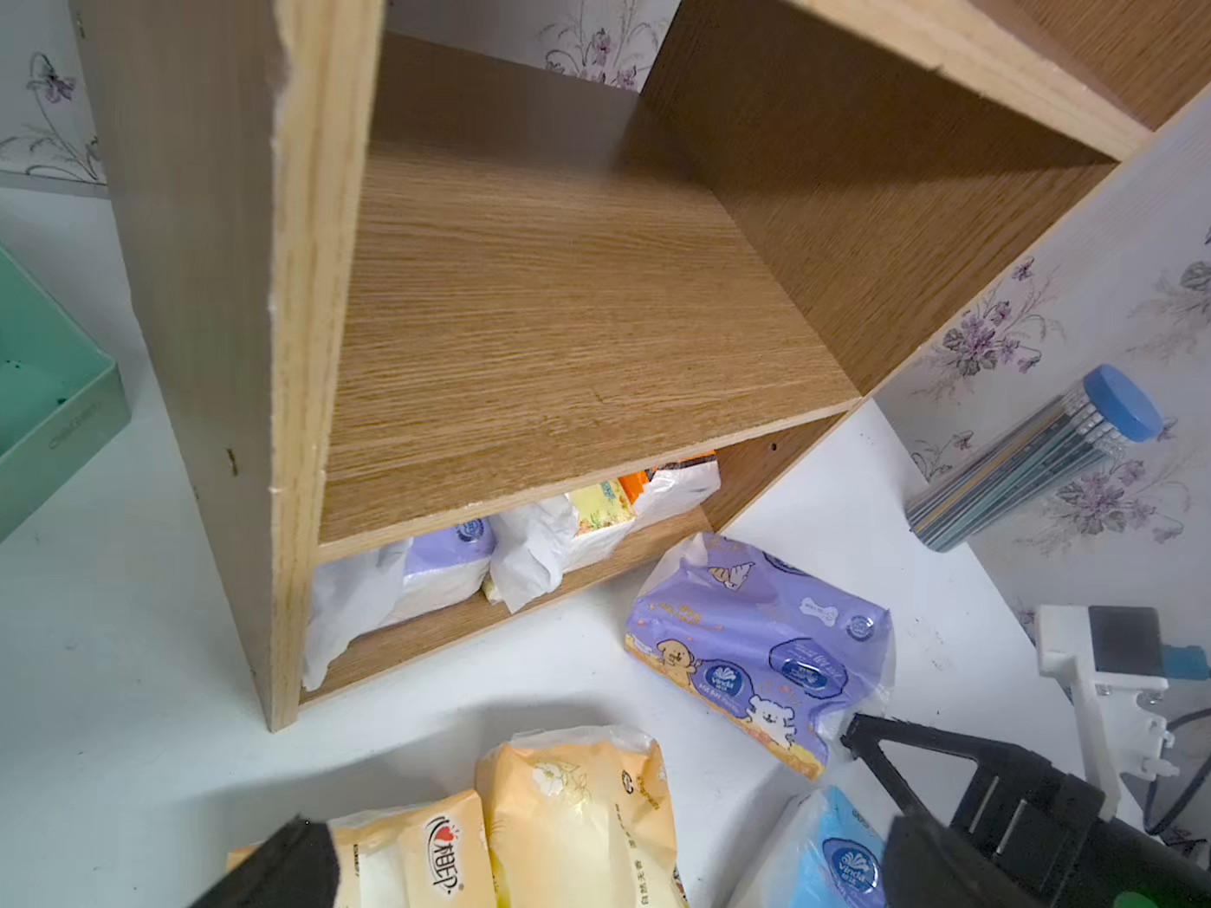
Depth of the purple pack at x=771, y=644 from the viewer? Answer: 32.9 centimeters
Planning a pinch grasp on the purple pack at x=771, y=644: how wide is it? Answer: 9.1 centimeters
